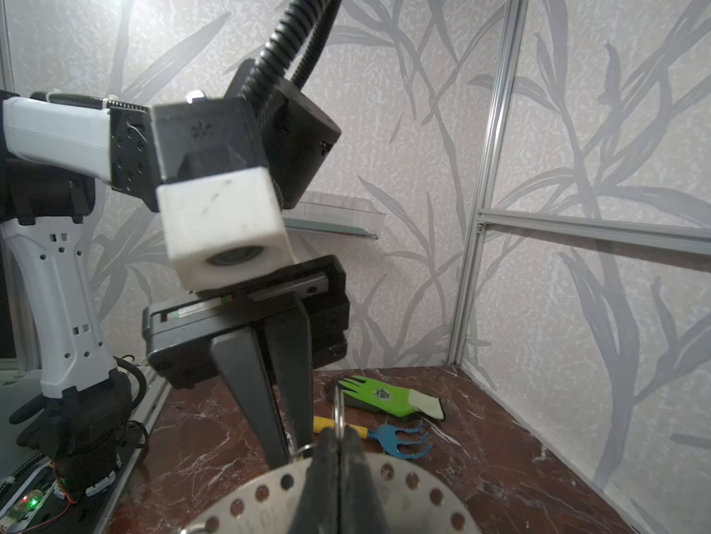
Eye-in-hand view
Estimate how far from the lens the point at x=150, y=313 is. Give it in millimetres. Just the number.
135

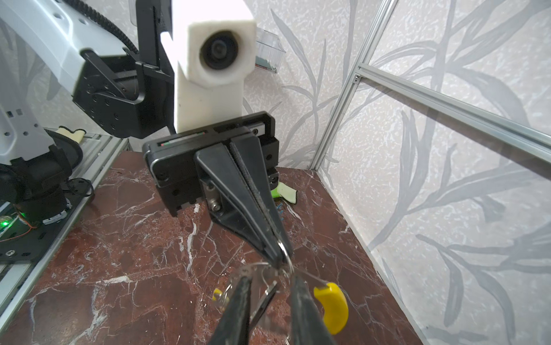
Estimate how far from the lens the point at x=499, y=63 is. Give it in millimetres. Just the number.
366

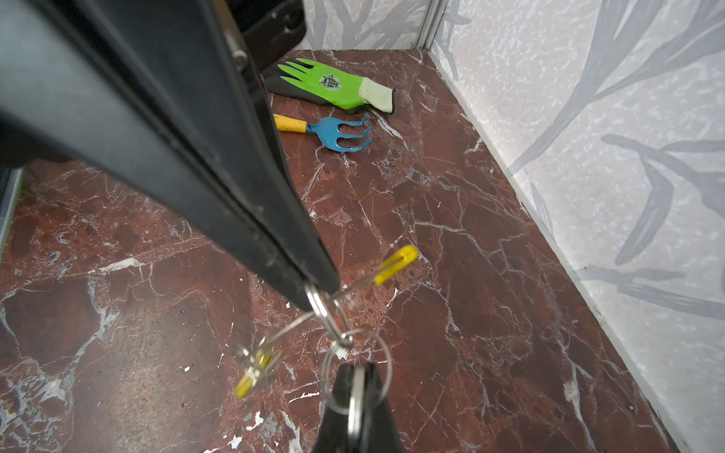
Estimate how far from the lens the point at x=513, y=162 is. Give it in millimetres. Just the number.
515

